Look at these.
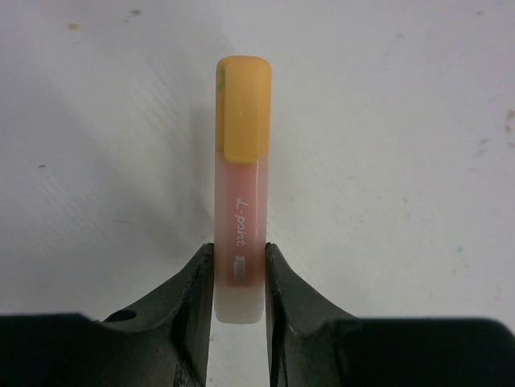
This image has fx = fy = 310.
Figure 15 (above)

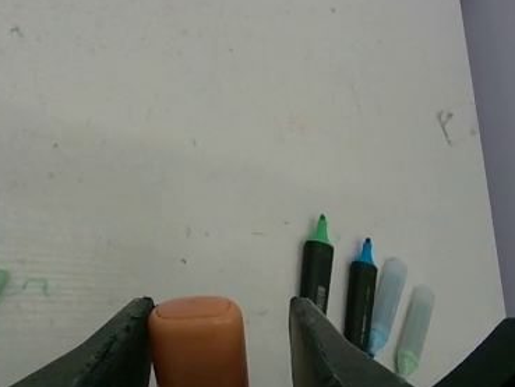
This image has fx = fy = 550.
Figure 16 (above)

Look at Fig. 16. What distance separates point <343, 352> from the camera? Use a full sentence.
The camera's distance to point <343, 352> comes out to 10.2 cm.
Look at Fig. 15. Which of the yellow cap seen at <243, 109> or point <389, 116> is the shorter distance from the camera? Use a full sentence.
Of the yellow cap seen at <243, 109> and point <389, 116>, the shallower in depth is the yellow cap seen at <243, 109>.
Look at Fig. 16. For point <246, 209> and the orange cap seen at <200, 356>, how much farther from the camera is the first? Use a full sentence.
Point <246, 209> is more remote from the camera than the orange cap seen at <200, 356> by 27.7 cm.
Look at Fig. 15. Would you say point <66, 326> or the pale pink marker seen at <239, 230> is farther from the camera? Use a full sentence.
Between point <66, 326> and the pale pink marker seen at <239, 230>, the one lying at greater depth is the pale pink marker seen at <239, 230>.
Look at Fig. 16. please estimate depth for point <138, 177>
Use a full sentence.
Point <138, 177> sits 34.9 cm from the camera.
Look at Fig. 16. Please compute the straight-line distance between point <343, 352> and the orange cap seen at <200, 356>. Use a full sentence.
The estimated distance from the orange cap seen at <200, 356> to point <343, 352> is 4.0 cm.
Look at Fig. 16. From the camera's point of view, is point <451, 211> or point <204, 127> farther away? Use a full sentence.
Measured from the camera, the farther of point <204, 127> and point <451, 211> is point <451, 211>.
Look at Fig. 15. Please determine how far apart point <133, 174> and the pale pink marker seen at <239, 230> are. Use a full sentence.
The 3D distance between point <133, 174> and the pale pink marker seen at <239, 230> comes to 7.8 cm.
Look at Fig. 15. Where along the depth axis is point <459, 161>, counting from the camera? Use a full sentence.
Point <459, 161> is at a depth of 26.6 cm.
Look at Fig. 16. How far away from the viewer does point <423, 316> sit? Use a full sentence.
The distance between the lens and point <423, 316> is 50.5 cm.
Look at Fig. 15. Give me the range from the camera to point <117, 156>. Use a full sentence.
By my estimate, point <117, 156> is 17.1 cm from the camera.
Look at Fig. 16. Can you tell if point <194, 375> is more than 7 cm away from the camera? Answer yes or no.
Yes.
